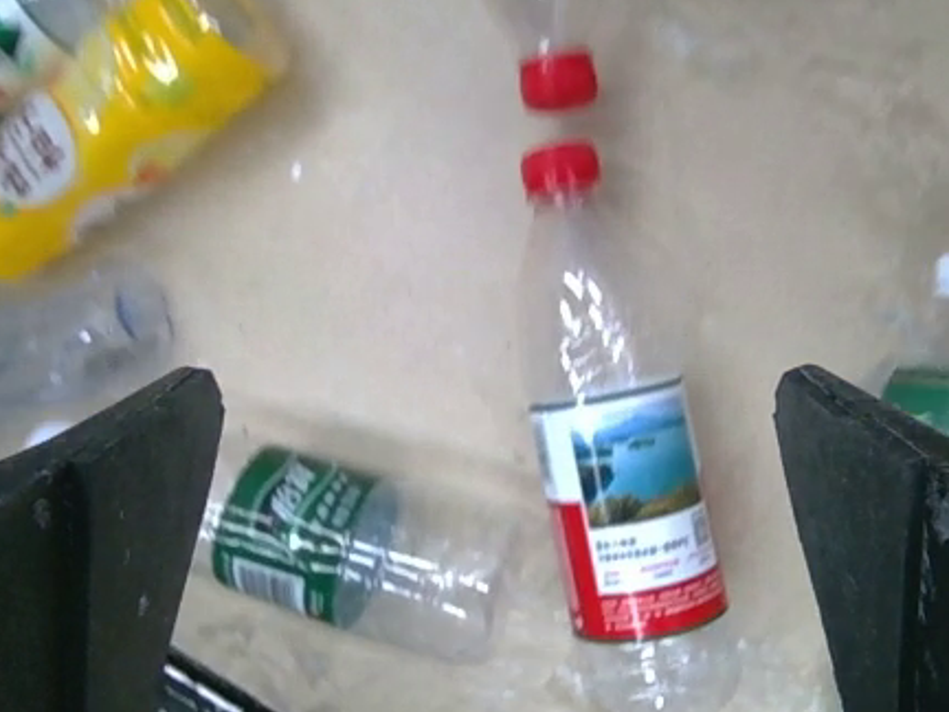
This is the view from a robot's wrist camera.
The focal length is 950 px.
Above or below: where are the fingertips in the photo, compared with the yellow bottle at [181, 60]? Below
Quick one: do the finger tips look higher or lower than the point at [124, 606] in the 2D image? Higher
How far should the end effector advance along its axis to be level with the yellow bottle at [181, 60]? 0.232 meters
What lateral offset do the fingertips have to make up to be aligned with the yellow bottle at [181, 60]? Left: 0.131 meters
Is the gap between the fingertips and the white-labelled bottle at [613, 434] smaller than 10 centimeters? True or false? False
